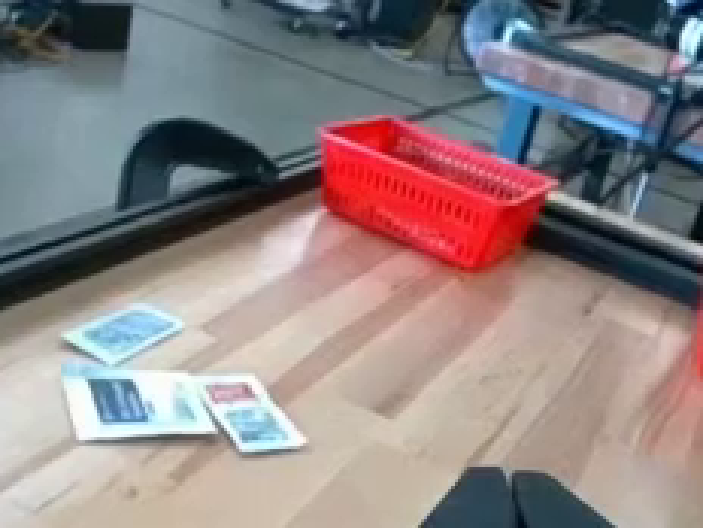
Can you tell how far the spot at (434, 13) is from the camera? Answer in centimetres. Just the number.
405.4
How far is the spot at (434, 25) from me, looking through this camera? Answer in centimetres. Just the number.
432.7
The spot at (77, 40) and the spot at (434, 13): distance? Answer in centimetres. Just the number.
138.3
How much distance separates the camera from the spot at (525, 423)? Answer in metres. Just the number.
0.483
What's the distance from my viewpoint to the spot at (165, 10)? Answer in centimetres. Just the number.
460.1
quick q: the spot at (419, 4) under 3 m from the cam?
No
